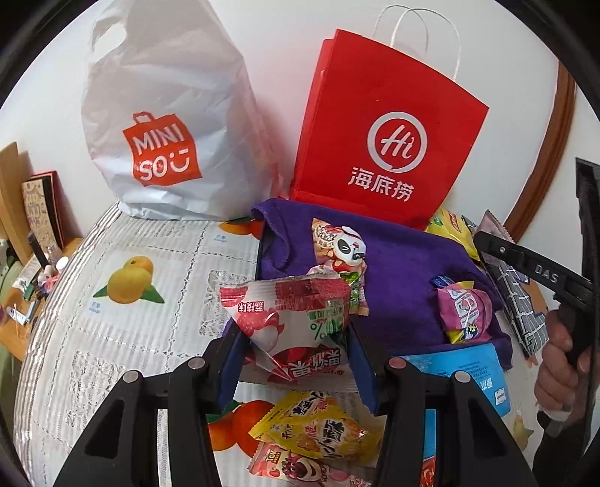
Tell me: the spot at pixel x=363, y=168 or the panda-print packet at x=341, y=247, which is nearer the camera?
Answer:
the panda-print packet at x=341, y=247
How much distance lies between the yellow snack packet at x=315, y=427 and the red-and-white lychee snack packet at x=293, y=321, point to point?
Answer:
about 0.083 meters
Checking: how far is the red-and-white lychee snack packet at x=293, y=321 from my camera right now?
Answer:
about 0.093 meters
